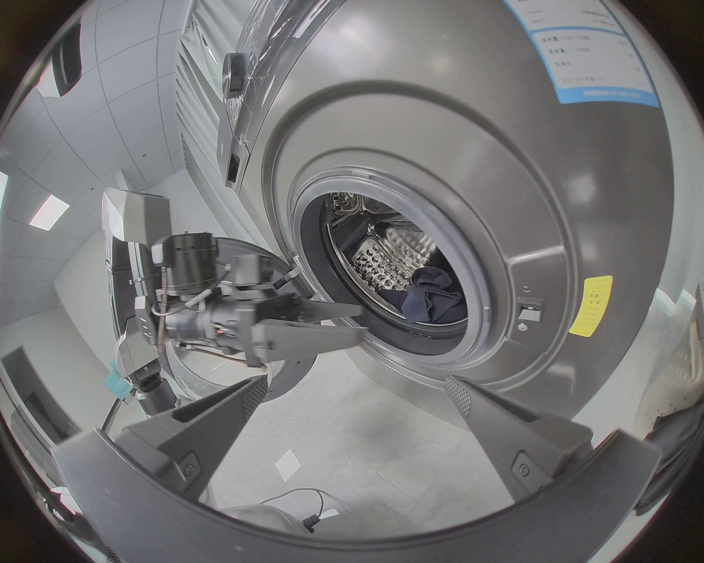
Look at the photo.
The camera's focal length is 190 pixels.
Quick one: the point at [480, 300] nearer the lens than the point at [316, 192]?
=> Yes
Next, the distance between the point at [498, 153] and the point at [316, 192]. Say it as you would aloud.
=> Seventeen centimetres
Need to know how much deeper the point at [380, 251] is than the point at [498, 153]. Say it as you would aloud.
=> Fifty-one centimetres
